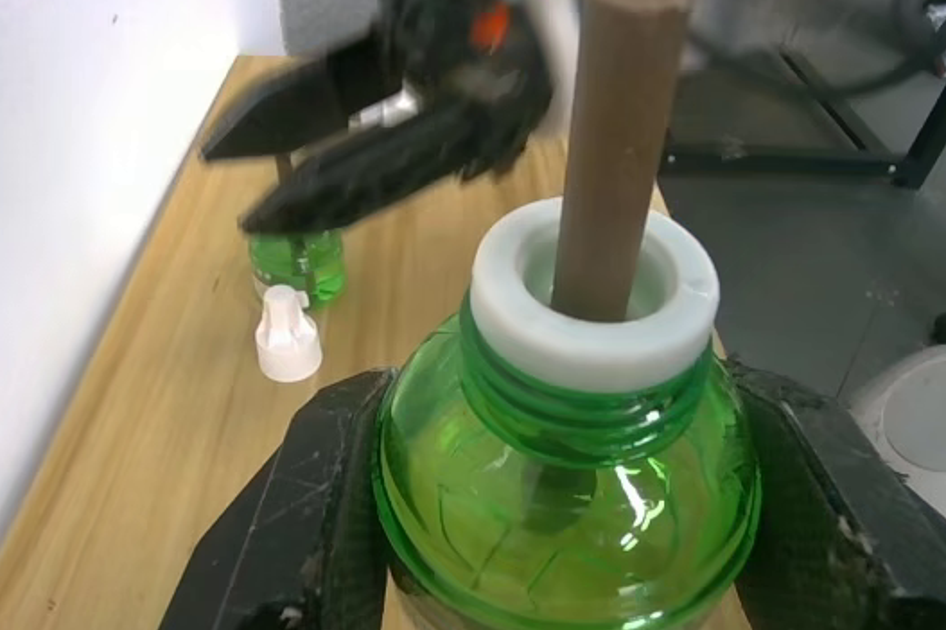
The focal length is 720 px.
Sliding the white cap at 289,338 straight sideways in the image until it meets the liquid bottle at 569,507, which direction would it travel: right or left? Right.
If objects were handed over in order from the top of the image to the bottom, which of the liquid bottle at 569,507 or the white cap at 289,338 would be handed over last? The liquid bottle.
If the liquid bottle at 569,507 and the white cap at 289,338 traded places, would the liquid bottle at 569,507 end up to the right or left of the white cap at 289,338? Left.
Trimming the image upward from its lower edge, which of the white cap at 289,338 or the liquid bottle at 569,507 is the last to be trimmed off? The white cap.
